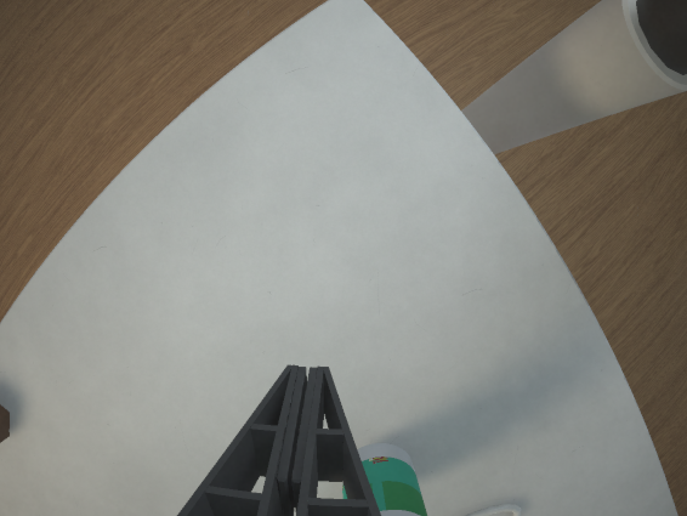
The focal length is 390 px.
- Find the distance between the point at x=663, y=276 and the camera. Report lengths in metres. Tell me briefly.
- 1.07 metres from the camera.
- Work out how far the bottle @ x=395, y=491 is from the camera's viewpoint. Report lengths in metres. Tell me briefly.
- I'd estimate 0.18 metres.
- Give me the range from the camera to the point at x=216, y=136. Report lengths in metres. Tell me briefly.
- Estimated at 0.20 metres.
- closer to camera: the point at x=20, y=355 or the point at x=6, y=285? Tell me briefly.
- The nearer one is the point at x=20, y=355.
